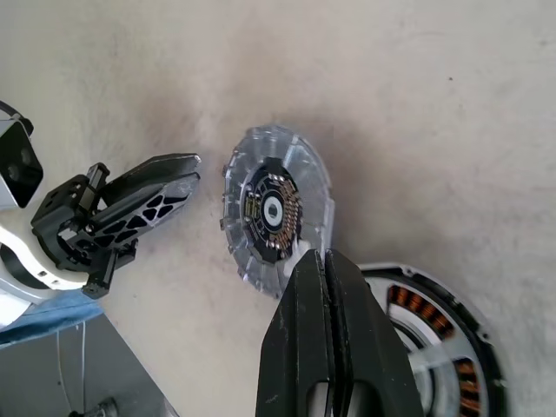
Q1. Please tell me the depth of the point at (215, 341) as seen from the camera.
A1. ~244 mm

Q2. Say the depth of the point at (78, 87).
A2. ~351 mm

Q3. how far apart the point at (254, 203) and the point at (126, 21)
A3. ~232 mm

